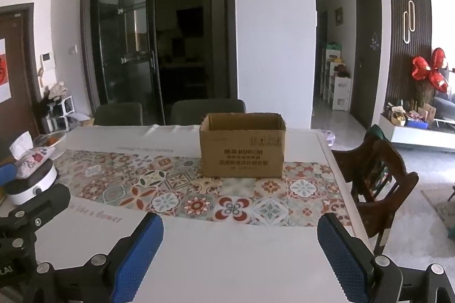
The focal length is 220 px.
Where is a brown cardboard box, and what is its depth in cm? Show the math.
Location: (240, 144)
Edges: (200, 144), (284, 145)
Span in pixels = √((284 − 200)² + (145 − 144)²) = 84 px
Physical span ≈ 22.6 cm
Depth = focal length × physical span / span in pixels = 220 × 22.6 / 84 = 59.2 cm
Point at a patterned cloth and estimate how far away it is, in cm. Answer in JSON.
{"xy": [168, 186], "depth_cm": 61.1}
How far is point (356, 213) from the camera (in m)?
0.483
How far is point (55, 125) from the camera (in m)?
1.800
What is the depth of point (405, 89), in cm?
207.2
